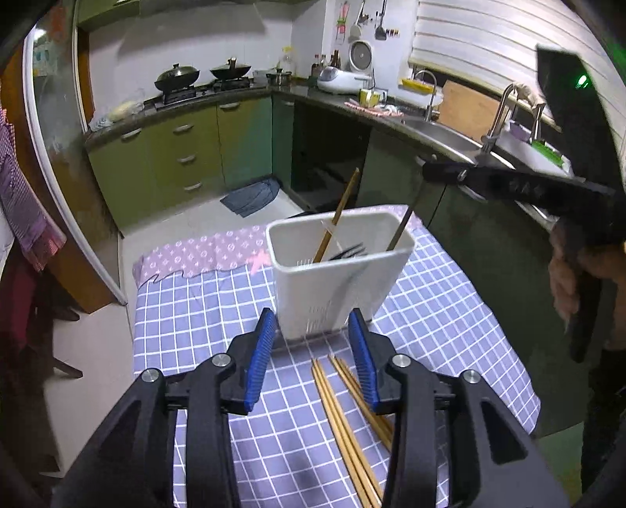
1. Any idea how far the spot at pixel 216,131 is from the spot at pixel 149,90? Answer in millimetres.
Approx. 757 millimetres.
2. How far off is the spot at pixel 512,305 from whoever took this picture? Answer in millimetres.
Approx. 645 millimetres.
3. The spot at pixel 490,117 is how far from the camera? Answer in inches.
Approx. 32.2 inches.
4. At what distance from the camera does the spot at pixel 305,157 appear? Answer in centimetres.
Approx. 141.7 centimetres.
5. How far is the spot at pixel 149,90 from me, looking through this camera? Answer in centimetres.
Approx. 117.8 centimetres.
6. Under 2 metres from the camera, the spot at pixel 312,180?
Yes.
